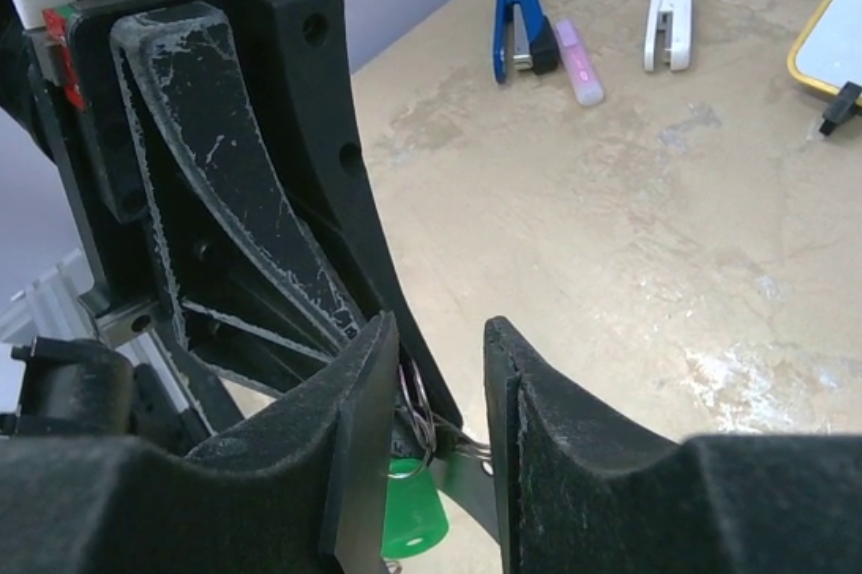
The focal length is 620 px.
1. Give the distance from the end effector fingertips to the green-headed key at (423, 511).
About 54 millimetres
